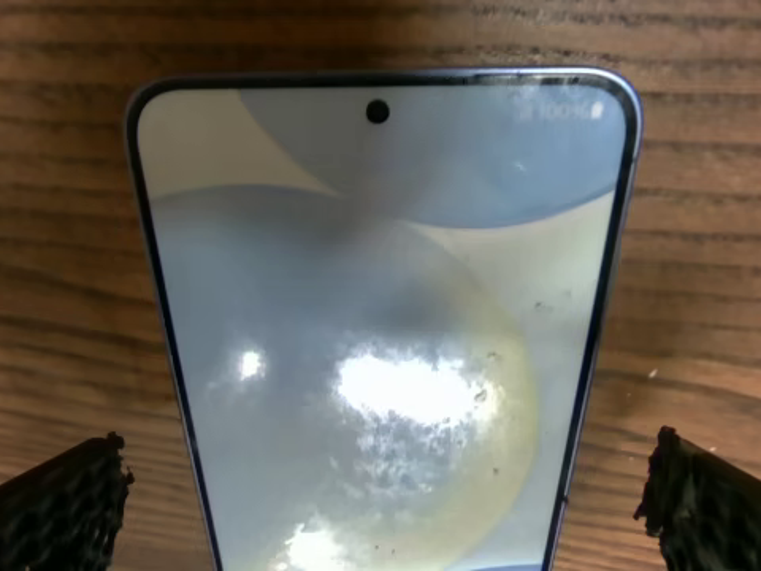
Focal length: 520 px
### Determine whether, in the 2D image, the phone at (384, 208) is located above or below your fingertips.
above

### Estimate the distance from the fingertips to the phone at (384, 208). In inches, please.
1.9

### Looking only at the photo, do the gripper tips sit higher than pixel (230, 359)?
no

